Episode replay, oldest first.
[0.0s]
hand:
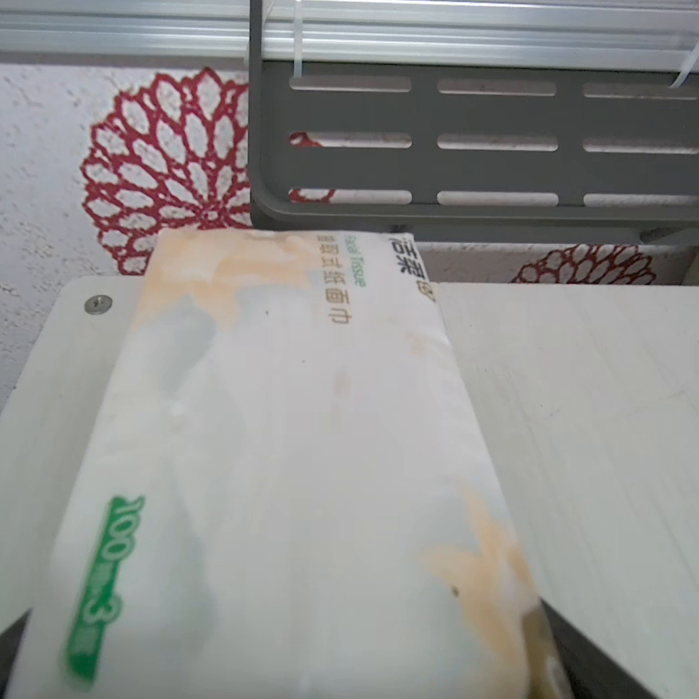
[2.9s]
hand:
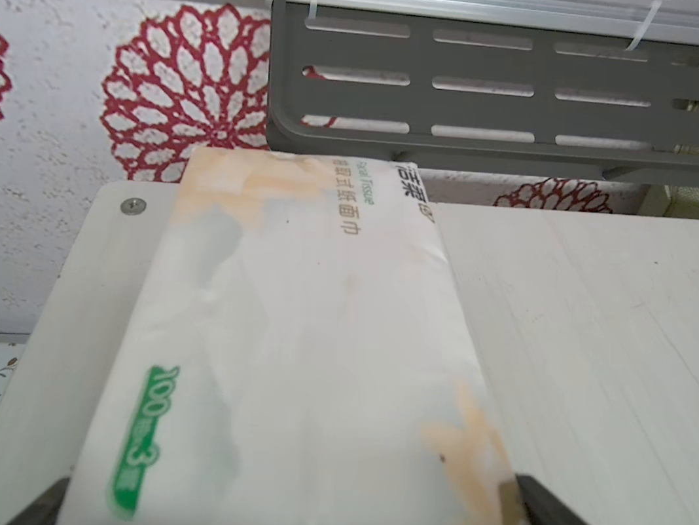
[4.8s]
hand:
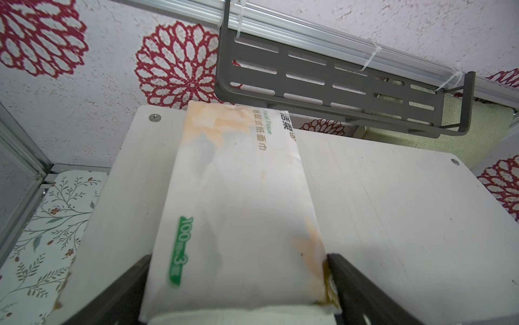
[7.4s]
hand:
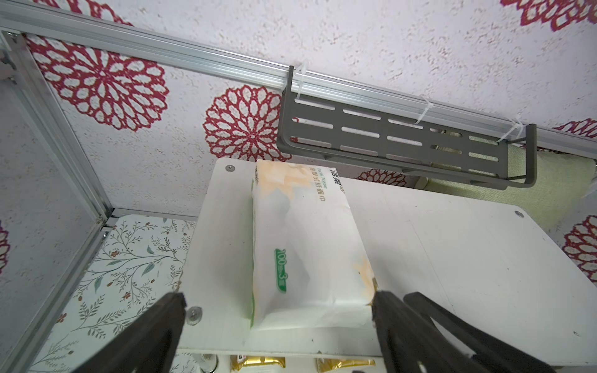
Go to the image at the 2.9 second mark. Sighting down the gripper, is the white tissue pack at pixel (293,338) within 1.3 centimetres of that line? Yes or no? no
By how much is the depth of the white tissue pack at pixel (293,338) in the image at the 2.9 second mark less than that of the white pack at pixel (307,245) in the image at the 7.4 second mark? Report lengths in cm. 5.5
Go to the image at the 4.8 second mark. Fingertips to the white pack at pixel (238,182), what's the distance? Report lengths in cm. 4.0
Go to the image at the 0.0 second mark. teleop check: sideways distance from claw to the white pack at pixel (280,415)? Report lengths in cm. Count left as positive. 0.4
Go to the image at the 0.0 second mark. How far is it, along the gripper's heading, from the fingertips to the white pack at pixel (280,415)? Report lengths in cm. 1.6
